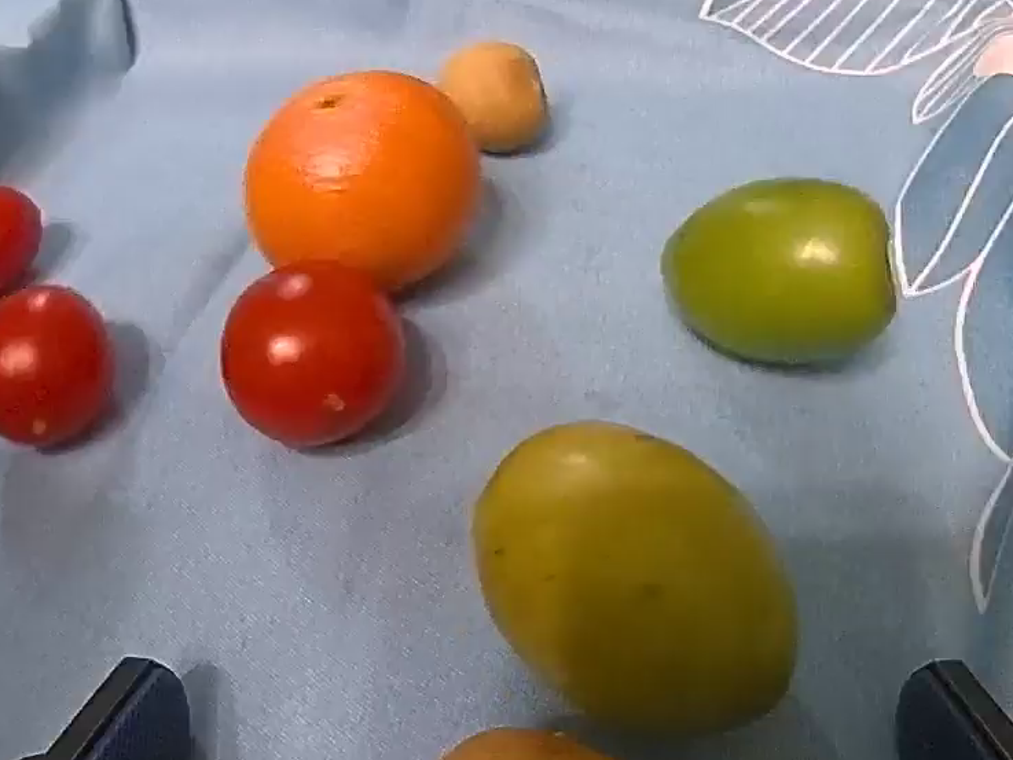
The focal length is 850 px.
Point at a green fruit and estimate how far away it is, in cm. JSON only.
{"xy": [635, 583], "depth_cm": 9.5}
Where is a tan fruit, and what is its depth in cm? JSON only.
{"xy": [490, 80], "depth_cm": 18.7}
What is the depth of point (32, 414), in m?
0.131
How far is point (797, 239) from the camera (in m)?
0.134
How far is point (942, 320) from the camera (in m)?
0.165
